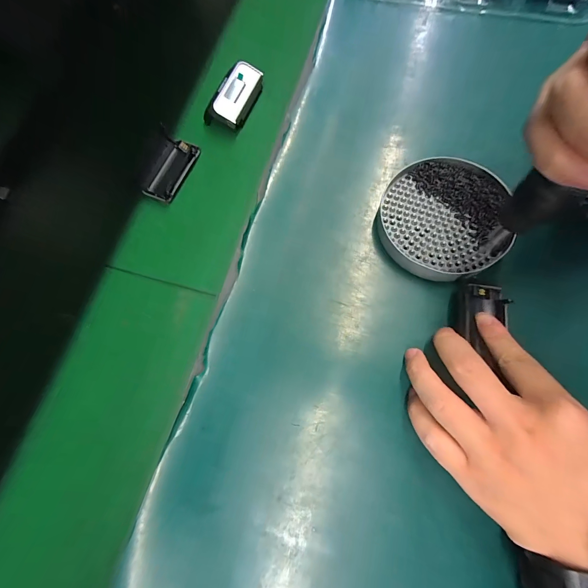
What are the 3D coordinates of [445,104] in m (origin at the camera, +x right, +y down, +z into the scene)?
(0.166, -0.208, 0.332)

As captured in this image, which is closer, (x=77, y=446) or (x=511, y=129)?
(x=511, y=129)

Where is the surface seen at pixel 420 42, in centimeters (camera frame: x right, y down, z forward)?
(14.9, -29.6, 35.6)

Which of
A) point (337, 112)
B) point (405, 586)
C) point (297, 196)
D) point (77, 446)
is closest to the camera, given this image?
point (405, 586)

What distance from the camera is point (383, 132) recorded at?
0.32 m

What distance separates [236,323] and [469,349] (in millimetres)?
183

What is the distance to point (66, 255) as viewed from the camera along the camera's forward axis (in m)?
0.61

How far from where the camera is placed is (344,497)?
0.746 feet

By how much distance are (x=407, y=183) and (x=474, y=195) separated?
0.191 feet

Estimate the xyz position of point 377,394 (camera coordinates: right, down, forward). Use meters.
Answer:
(0.067, 0.082, 0.245)

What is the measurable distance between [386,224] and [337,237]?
4.6 cm

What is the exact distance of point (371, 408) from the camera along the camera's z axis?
243mm

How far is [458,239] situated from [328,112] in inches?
7.75

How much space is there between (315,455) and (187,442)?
10.3cm

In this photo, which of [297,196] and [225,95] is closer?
[297,196]

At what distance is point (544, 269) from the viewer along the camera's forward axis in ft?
0.95

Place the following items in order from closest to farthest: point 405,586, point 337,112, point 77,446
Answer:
point 405,586
point 337,112
point 77,446

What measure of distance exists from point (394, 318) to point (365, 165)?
0.16 meters

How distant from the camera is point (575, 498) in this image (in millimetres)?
164

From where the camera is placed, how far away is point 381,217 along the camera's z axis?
0.915 ft

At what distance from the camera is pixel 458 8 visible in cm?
35.8

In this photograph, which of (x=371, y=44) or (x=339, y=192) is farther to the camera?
(x=371, y=44)

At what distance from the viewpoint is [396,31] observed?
0.36 metres
